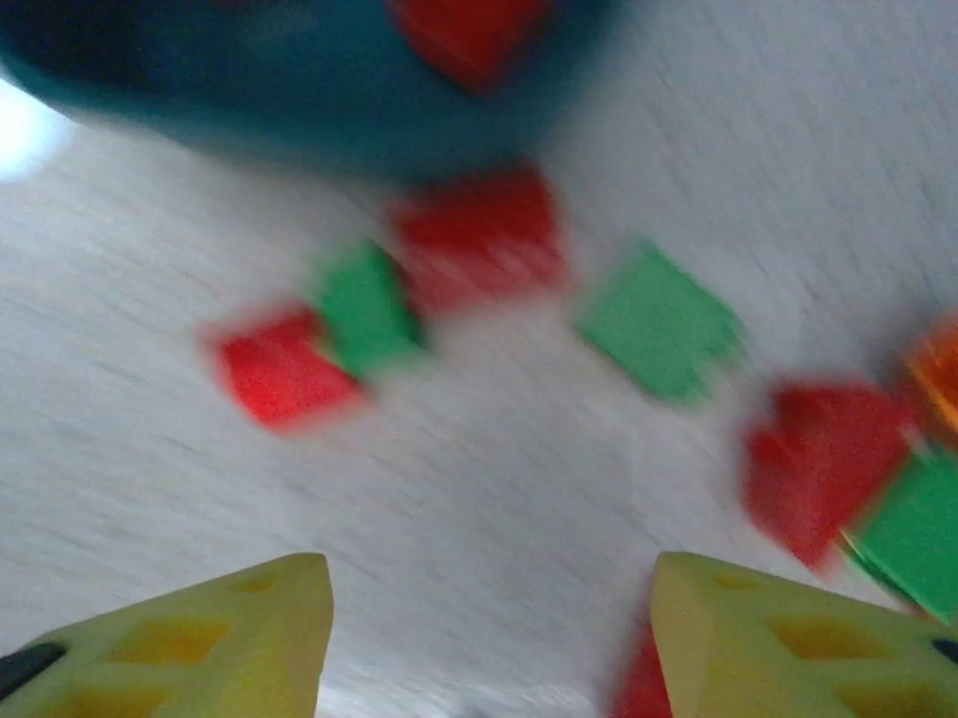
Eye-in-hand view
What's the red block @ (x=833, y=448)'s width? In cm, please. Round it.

about 3cm

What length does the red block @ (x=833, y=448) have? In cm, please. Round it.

about 5cm

